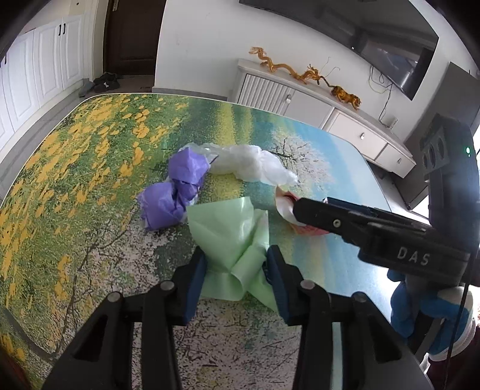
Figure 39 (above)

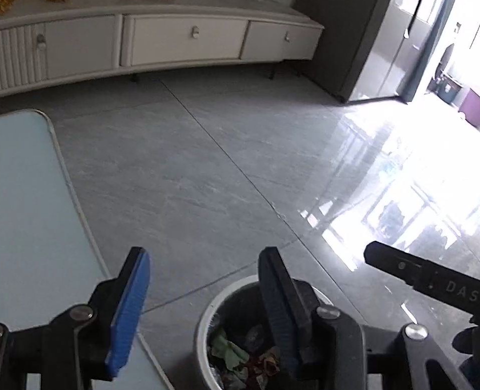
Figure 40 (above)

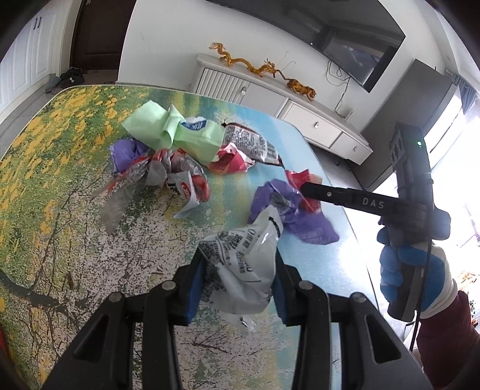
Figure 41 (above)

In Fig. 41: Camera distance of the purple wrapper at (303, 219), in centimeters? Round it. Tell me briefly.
Roughly 18 cm.
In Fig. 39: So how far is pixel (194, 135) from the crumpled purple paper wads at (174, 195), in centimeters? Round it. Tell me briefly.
approx 12 cm
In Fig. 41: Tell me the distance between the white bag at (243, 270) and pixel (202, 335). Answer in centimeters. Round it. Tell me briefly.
Looks like 7 cm.
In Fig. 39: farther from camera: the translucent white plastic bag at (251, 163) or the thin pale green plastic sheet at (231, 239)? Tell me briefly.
The translucent white plastic bag, by depth.
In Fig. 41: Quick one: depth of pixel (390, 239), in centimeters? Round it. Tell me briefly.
The camera is 14 cm from pixel (390, 239).
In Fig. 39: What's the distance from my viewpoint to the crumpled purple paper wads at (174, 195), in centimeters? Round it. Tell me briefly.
Roughly 13 cm from the viewpoint.
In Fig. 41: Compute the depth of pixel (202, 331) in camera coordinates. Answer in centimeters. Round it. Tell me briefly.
Somewhere near 12 cm.
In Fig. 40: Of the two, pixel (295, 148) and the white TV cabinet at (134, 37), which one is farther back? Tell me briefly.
My answer is pixel (295, 148).
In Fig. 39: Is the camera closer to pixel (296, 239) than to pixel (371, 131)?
Yep
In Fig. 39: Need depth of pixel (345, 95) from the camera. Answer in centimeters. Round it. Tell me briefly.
The camera is 97 cm from pixel (345, 95).
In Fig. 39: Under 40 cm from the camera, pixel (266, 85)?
Nope
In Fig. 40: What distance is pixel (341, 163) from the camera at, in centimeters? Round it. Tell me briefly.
Estimated at 130 cm.
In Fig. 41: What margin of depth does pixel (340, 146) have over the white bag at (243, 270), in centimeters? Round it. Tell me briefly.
About 137 cm.
